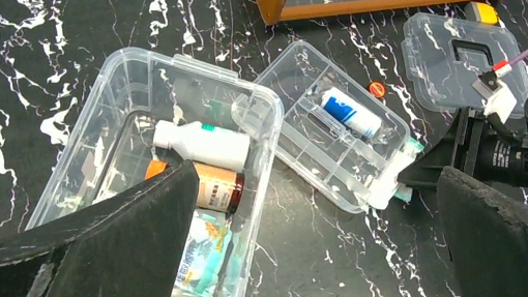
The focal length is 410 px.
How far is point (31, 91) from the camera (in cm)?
43.6
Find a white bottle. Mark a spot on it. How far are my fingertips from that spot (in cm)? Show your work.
Where the fingertips would meet: pixel (314, 173), depth: about 14.9 cm
White bottle: pixel (206, 144), depth: about 43.4 cm
Ahead = object depth - fingertip depth = 43.4 - 14.9 = 28.5 cm
Right of the fingertips: about -11.9 cm
Down from the fingertips: about 0.5 cm
Straight-line distance = sqrt(ahead^2 + right^2 + down^2) = sqrt(28.5^2 + (-11.9)^2 + 0.5^2) = 30.9 cm
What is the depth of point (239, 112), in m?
0.44
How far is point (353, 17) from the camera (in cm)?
63.7
